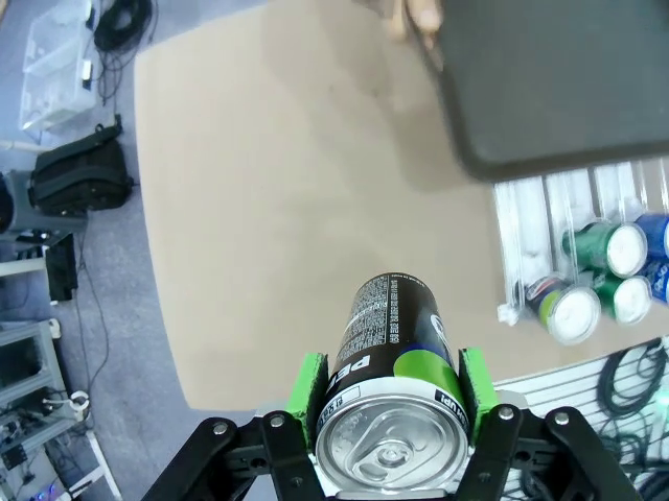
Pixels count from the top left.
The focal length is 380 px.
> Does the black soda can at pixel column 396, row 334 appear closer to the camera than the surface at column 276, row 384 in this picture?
Yep.
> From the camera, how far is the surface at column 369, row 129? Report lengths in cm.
46.3 cm.
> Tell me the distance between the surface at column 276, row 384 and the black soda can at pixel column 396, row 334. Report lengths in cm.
43.0 cm.
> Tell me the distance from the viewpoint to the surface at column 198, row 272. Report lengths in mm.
524 mm.
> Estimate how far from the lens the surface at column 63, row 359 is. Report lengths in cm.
172.9 cm.
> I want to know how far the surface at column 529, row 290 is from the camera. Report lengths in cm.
37.6 cm.
